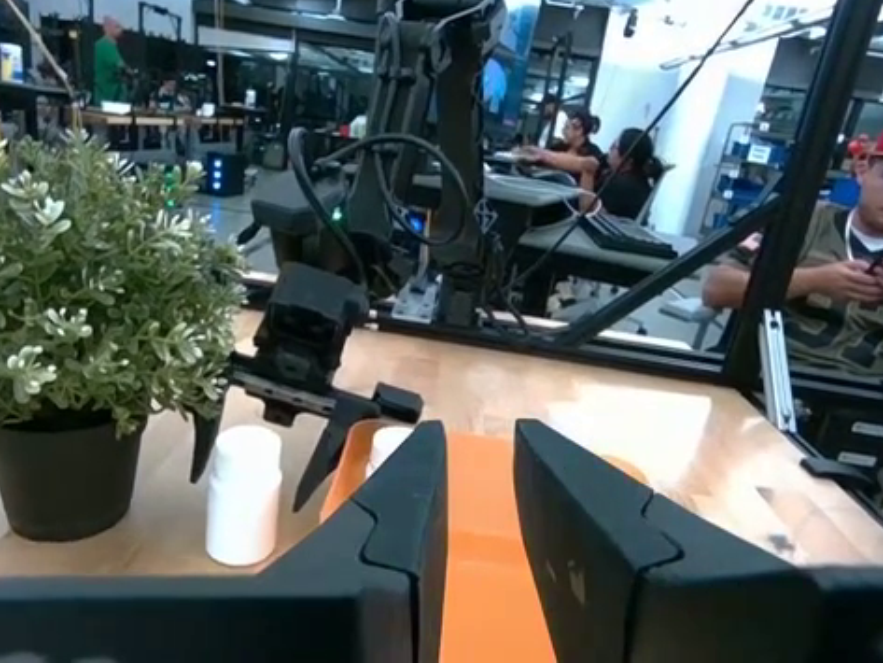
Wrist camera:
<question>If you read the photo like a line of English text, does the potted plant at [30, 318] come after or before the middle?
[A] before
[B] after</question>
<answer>[A] before</answer>
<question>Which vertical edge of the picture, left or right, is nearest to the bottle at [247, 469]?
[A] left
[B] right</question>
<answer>[A] left</answer>
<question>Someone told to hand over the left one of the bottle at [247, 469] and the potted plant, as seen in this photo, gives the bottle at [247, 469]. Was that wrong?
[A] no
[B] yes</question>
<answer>[B] yes</answer>
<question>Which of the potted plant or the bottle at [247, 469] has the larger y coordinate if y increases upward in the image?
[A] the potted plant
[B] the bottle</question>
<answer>[A] the potted plant</answer>
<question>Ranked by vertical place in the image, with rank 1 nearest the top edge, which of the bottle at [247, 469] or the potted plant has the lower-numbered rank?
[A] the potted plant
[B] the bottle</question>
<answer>[A] the potted plant</answer>
